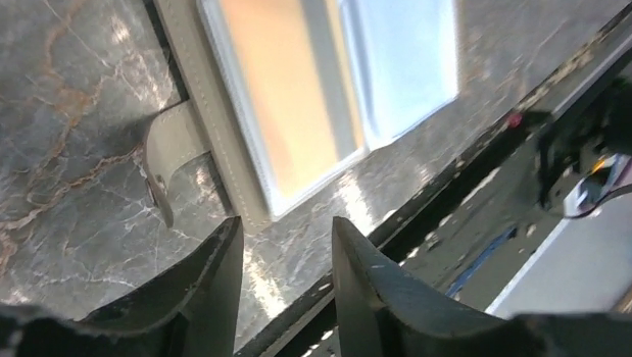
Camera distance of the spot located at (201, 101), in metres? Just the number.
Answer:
0.162
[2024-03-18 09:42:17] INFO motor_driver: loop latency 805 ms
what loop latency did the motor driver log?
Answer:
805 ms
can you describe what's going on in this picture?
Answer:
a gripper with two black fingers is hovering over a grey, marble-patterned surface. ahead of it are a flat orange piece with a grey stripe, a pale blue piece and a beige strip with a curved tab. past the dark edge of the surface, some cables and equipment are blurry in the background.
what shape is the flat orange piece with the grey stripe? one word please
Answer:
rectangular
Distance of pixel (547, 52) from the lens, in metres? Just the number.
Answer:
0.320
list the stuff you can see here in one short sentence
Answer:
there's a striped orange flat piece, a pale blue piece, a beige strip with a curved tab, a marbled surface, two black gripper fingers and some blurry cables.
